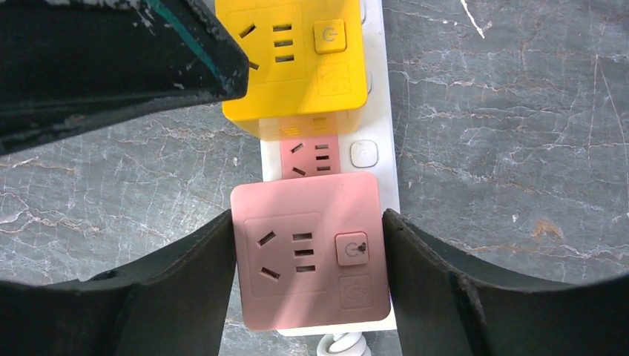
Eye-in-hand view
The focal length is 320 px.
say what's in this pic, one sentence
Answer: Dark gripper fingers sit on either side of a pink socket block above a white power strip, with a yellow socket block nearby.
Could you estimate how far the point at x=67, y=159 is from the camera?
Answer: around 22.2 centimetres
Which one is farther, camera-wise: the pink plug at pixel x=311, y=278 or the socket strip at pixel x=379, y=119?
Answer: the socket strip
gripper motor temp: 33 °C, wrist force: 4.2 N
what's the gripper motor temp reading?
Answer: The gripper motor temperature is 33 °C.
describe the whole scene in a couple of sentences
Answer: A white power strip lies on a grey marbled surface with lighter veins. A yellow socket block is near the top and a pink one sits between two dark gripper fingers lower down. Part of a white coiled cord shows at the bottom edge.
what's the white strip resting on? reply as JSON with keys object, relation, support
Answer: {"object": "white strip", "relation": "on", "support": "grey marbled surface"}
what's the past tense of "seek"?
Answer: sought
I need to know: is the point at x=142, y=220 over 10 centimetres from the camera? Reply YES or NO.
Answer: YES
